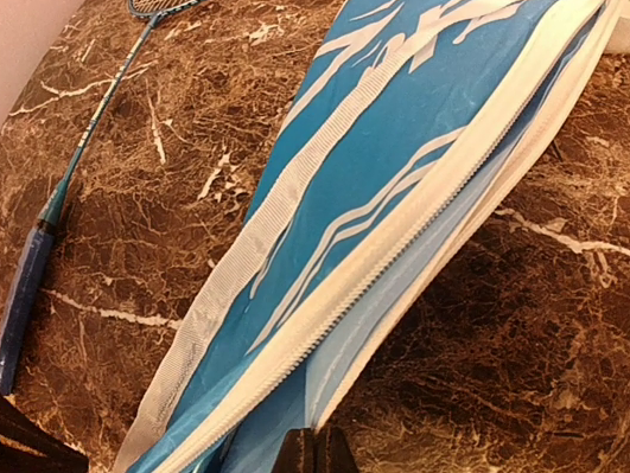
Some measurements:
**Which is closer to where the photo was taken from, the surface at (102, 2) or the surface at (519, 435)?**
the surface at (519, 435)

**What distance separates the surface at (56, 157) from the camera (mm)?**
~361 mm

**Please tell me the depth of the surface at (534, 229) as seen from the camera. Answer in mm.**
~205 mm

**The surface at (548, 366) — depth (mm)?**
~180 mm

